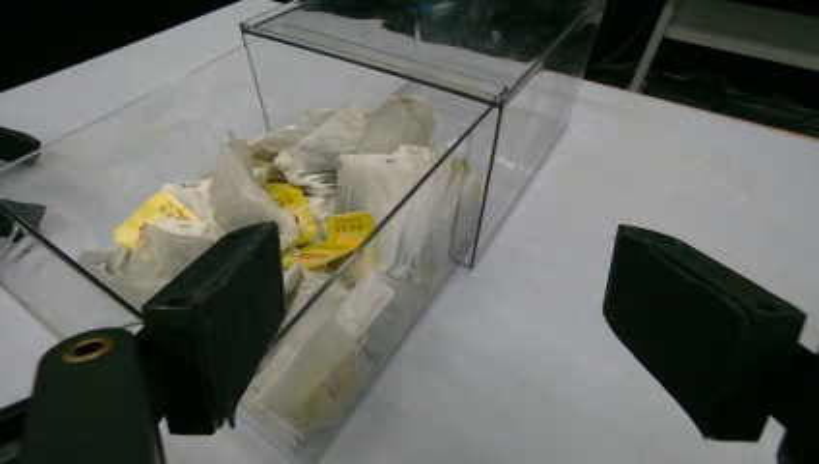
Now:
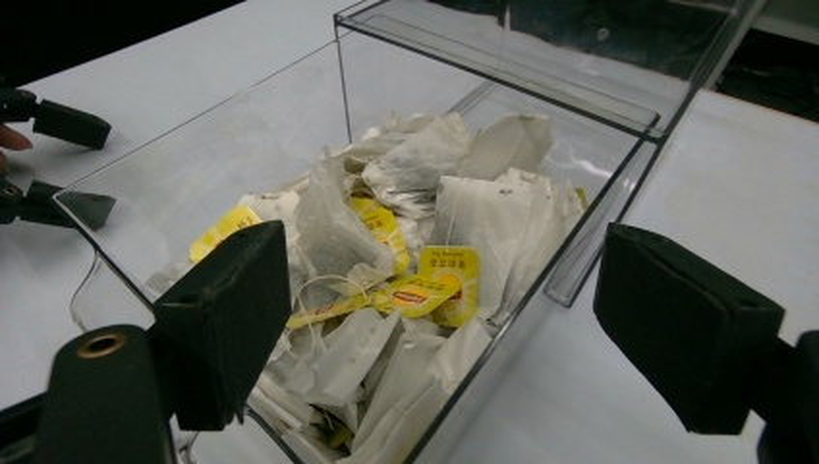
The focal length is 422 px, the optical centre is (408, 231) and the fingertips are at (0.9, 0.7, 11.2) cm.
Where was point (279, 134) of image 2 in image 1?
[200, 133]
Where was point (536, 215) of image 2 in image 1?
[418, 179]
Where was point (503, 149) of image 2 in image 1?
[392, 129]
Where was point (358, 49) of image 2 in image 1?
[266, 54]
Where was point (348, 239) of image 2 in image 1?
[256, 210]
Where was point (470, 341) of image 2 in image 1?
[367, 288]
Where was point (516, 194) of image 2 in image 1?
[399, 162]
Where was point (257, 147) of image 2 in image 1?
[180, 146]
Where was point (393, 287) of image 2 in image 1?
[301, 251]
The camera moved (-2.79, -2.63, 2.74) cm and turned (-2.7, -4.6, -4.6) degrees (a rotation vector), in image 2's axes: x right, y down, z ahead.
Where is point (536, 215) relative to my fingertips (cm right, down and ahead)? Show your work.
In image 1: (418, 179)
Lens distortion: small
Without the rotation = (418, 179) rotated by (2.7, 4.6, 4.6) degrees = (457, 161)
Disparity in x = 457 - 536 = -79 px
Pixels from centre = 457 - 408 = 49 px
Depth = (focal length · move right - pixels from centre · move ahead) / disparity = (422 · (-2.79) - 49 · 2.74) / (-79) = (-1177.38 - 134.26) / (-79) = -1311.64 / (-79) = 16.6 cm
Right of the camera = (x - centre x) · depth / focal length = (536 - 408) · 16.6 / 422 = 5.0 cm
Down from the camera = (y - centre y) · depth / focal length = (215 - 231) · 16.6 / 422 = -0.6 cm
Offset = (right, down, depth) - fingertips = (5.0, -0.6, 16.6) - (0.9, 0.7, 11.2) = (4.1, -1.3, 5.4) cm
Between the fingers? no
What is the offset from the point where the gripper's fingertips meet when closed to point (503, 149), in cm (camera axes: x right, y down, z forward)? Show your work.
In image 1: (392, 129)
Lens distortion: small
Without the rotation = (392, 129) rotated by (2.7, 4.6, 4.6) degrees = (435, 108)
Disparity in x = 435 - 503 = -68 px
Pixels from centre = 435 - 408 = 27 px
Depth = (focal length · move right - pixels from centre · move ahead) / disparity = (422 · (-2.79) - 27 · 2.74) / (-68) = (-1177.38 - 73.98) / (-68) = -1251.36 / (-68) = 18.4 cm
Right of the camera = (x - centre x) · depth / focal length = (503 - 408) · 18.4 / 422 = 4.1 cm
Down from the camera = (y - centre y) · depth / focal length = (149 - 231) · 18.4 / 422 = -3.6 cm
Offset = (right, down, depth) - fingertips = (4.1, -3.6, 18.4) - (0.9, 0.7, 11.2) = (3.2, -4.3, 7.2) cm
Between the fingers? no
